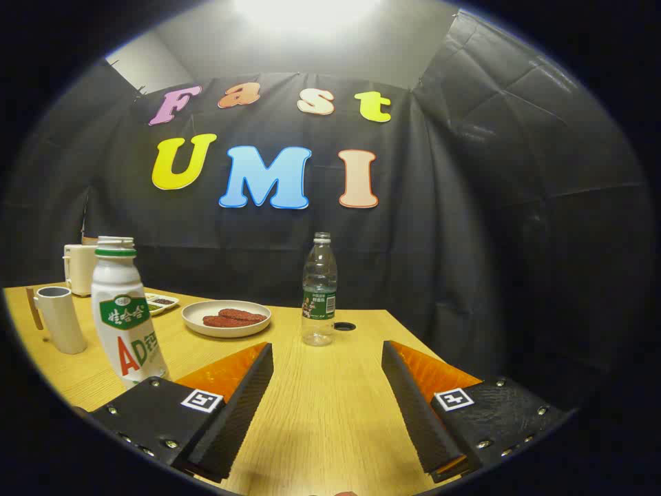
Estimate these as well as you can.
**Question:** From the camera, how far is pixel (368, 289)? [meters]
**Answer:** In this image, the depth of pixel (368, 289) is roughly 0.882 meters.

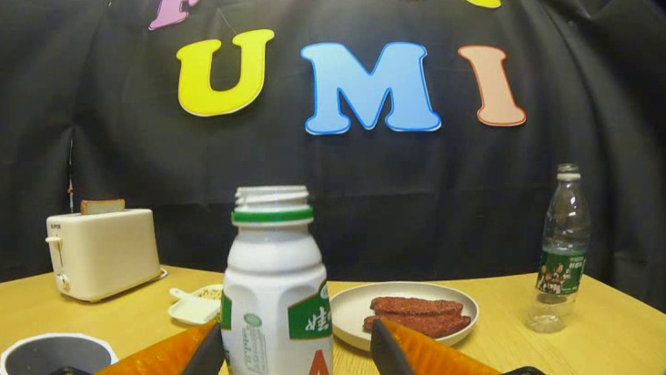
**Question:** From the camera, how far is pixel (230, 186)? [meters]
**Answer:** In this image, the depth of pixel (230, 186) is roughly 0.821 meters.

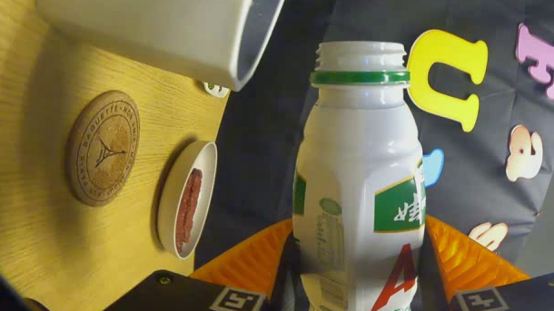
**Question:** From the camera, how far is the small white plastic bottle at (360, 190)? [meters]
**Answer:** In this image, the depth of the small white plastic bottle at (360, 190) is roughly 0.098 meters.

